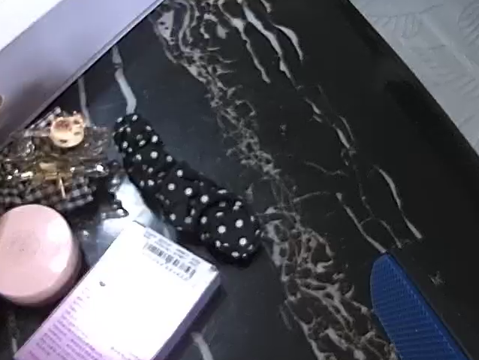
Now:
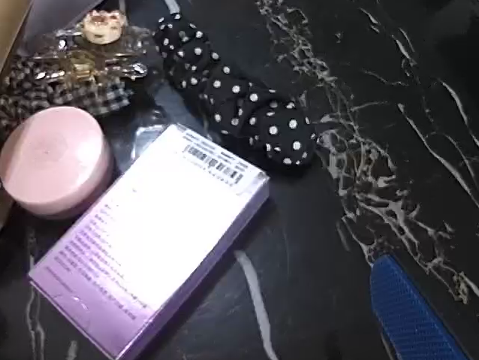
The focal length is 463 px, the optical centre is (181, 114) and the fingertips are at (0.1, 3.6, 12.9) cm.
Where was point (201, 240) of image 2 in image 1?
[162, 325]
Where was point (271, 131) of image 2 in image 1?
[220, 230]
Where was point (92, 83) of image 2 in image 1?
[59, 183]
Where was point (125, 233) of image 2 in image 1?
[95, 322]
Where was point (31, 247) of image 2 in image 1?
[12, 330]
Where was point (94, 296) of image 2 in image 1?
out of view
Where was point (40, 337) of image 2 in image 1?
out of view
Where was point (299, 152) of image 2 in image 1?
[246, 246]
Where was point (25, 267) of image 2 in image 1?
[9, 347]
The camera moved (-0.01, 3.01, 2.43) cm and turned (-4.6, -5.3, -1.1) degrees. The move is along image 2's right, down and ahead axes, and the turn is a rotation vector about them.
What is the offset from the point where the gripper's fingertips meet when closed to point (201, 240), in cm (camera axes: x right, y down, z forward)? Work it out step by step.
In image 1: (162, 325)
Lens distortion: too large to triangulate
Depth ≈ 16.4 cm
Right of the camera = (x − centre x) × depth ÷ focal length = (201 − 181) × 16.4 ÷ 463 = 0.7 cm
Down from the camera = (y − centre y) × depth ÷ focal length = (240 − 114) × 16.4 ÷ 463 = 4.5 cm
Offset = (right, down, depth) − fingertips = (0.7, 4.5, 16.4) − (0.1, 3.6, 12.9) = (0.6, 0.9, 3.5) cm
Between the fingers? no
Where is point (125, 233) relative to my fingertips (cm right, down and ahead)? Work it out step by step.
In image 1: (95, 322)
Lens distortion: too large to triangulate
Depth ≈ 17.1 cm
Right of the camera ≈ -2.2 cm
Down from the camera ≈ 4.5 cm
Offset = (right, down, depth) − fingertips = (-2.2, 4.5, 17.1) − (0.1, 3.6, 12.9) = (-2.3, 0.9, 4.2) cm
Between the fingers? no
